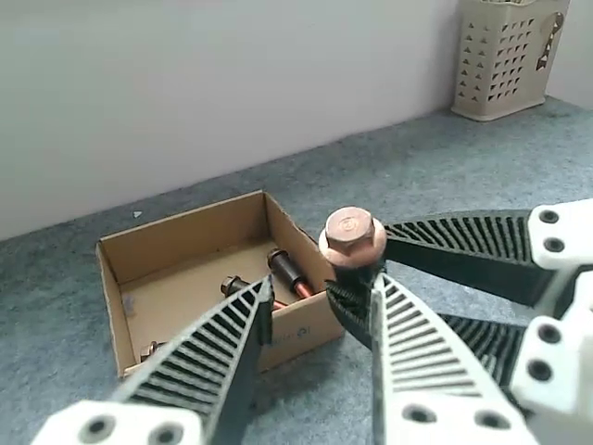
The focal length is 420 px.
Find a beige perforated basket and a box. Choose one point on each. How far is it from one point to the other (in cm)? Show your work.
Beige perforated basket: pixel (509, 55), depth ≈ 56.5 cm
Box: pixel (109, 297), depth ≈ 30.7 cm
Offset across the image ≈ 50.7 cm
Depth offset = 56.5 - 30.7 = 25.8 cm
Total distance = √(offset across the image² + depth offset²) = √(50.7² + 25.8²) = 56.9 cm
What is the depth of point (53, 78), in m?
0.394
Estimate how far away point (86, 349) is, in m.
0.324
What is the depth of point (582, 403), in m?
0.095
